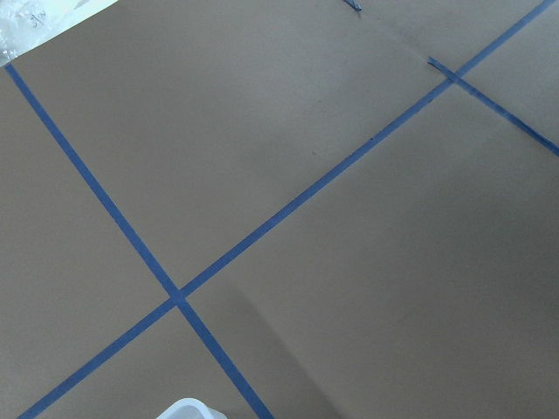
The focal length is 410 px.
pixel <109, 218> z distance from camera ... 42 centimetres
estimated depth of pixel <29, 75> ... 51 centimetres
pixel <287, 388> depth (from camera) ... 35 centimetres
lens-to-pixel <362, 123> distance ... 46 centimetres
